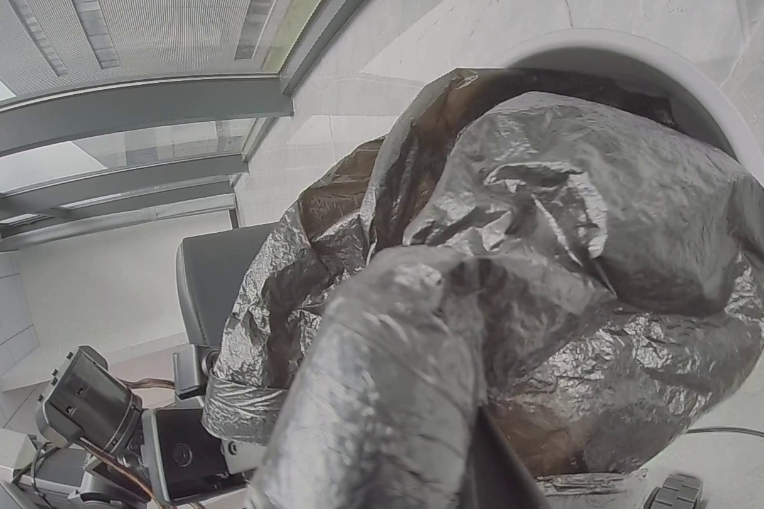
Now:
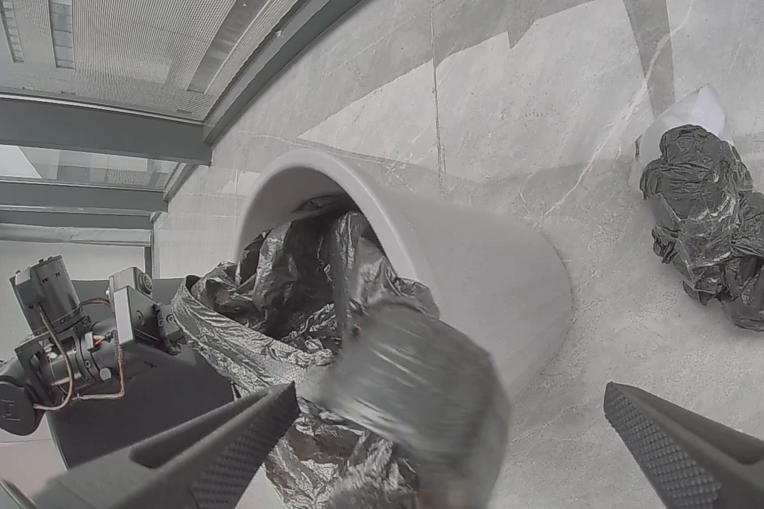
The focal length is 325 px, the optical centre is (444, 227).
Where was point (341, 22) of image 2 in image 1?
out of view
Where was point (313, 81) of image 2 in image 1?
[407, 6]
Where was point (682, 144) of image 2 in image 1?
out of view
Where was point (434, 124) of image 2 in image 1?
[568, 27]
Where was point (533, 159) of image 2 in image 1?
[684, 53]
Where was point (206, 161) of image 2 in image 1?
[288, 112]
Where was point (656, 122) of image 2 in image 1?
out of view
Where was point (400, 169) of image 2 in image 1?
hidden
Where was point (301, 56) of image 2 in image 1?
out of view
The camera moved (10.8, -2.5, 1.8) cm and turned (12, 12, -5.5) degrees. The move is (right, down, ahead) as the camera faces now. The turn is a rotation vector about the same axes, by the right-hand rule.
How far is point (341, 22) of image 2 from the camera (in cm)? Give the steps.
Match in image 1: out of view, so can't triangulate
Depth by eye ≈ 57.1 cm
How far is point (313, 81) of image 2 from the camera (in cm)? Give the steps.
Match in image 1: (407, 6)
Lens distortion: too large to triangulate
Depth by eye ≈ 62.3 cm
